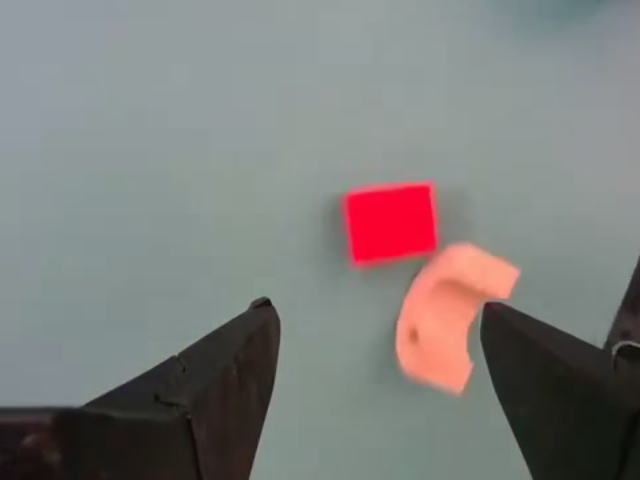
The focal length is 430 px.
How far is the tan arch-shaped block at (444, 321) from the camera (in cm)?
17.8
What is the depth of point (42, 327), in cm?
15.1
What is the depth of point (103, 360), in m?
0.159
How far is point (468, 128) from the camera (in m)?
0.210
